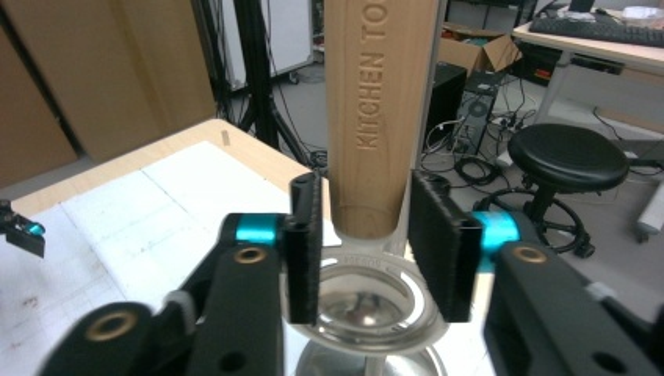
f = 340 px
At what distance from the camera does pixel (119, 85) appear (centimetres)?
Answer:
about 167.0 cm
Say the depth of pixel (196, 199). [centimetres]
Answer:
about 53.6 cm
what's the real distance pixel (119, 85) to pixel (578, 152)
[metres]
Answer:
about 1.929 m
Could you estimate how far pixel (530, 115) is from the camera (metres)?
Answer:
about 1.913 m
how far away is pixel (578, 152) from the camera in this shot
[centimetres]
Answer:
about 95.7 cm
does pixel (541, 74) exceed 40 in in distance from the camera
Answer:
yes
